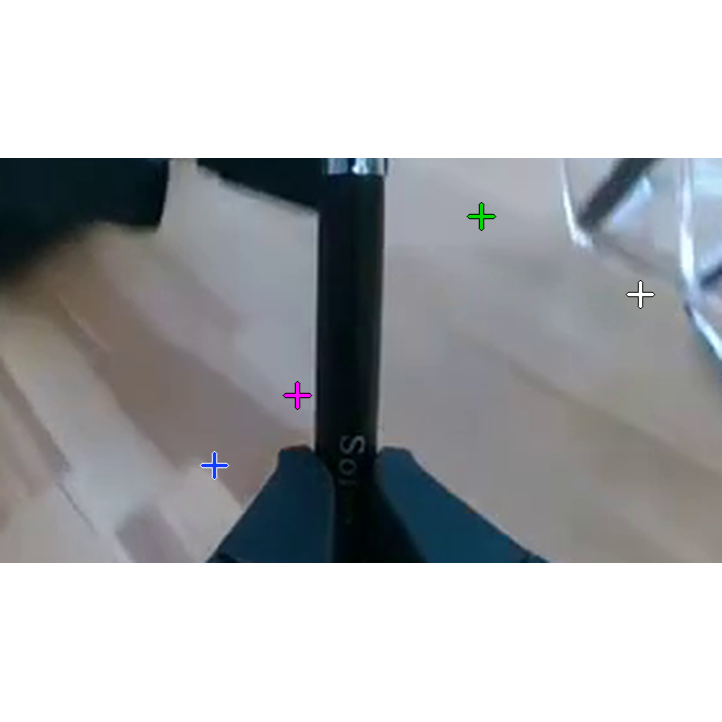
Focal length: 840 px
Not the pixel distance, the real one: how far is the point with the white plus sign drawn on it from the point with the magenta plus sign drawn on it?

I get 0.137 meters.

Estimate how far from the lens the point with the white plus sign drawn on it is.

Somewhere near 0.332 meters.

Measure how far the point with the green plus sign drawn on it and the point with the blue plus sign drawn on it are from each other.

That's roughly 0.164 meters.

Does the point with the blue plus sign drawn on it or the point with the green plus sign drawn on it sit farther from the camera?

The point with the green plus sign drawn on it lies farther out.

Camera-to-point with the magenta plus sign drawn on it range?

0.344 meters, roughly.

